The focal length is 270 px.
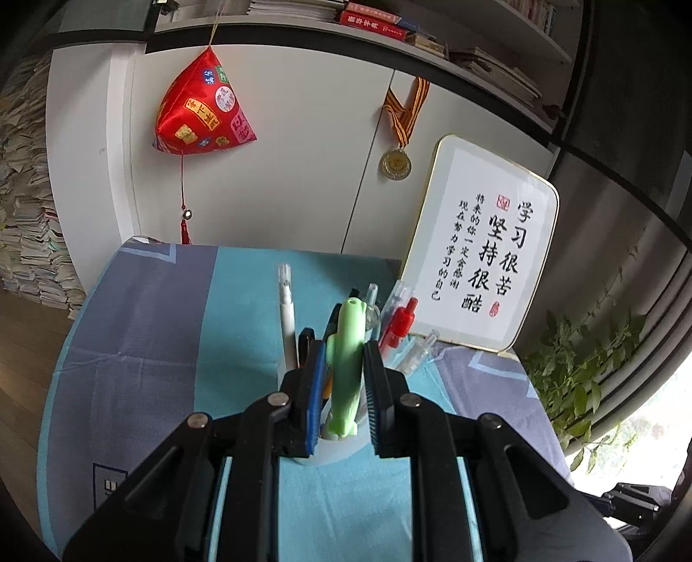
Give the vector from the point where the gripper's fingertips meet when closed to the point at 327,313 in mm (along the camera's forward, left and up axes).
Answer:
(175, 23, -1)

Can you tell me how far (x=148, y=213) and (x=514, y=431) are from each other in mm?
689

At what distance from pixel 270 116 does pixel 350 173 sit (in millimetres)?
201

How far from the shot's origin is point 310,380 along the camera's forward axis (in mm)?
89

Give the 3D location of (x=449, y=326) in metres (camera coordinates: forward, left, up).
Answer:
(0.306, -0.125, -0.054)

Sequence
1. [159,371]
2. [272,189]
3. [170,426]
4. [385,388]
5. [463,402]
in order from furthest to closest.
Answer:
[272,189] > [463,402] > [159,371] > [170,426] > [385,388]

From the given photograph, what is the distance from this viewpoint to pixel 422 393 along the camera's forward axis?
250 millimetres

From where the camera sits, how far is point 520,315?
303 mm

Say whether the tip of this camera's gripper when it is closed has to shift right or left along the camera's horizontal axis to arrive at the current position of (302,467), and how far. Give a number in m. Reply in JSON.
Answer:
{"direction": "left", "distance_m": 0.036}

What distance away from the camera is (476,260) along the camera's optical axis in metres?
0.286

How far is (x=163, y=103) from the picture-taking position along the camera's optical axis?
9.82 inches

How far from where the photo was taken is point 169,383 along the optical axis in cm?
18.8

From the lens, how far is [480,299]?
297 mm

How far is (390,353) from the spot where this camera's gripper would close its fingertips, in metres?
0.027

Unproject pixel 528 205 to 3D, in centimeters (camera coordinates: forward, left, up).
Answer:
(26.7, -22.7, 9.7)

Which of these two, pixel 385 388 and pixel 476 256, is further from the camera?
pixel 476 256

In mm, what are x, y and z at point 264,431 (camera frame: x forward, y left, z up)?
(61, 23, -40)

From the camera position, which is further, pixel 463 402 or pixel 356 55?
pixel 356 55

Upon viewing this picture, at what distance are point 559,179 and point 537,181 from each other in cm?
54.9

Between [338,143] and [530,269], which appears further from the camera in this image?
[338,143]

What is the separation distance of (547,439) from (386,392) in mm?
322

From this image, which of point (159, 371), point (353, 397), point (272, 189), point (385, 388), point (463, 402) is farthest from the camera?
point (272, 189)

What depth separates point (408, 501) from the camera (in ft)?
0.530

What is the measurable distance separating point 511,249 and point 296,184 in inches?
16.36

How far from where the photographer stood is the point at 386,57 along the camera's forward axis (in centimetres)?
36.6

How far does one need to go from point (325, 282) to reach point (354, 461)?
0.223 metres

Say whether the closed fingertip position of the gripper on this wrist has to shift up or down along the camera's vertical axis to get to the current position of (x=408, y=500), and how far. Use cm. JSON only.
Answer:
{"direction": "down", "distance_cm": 14.9}
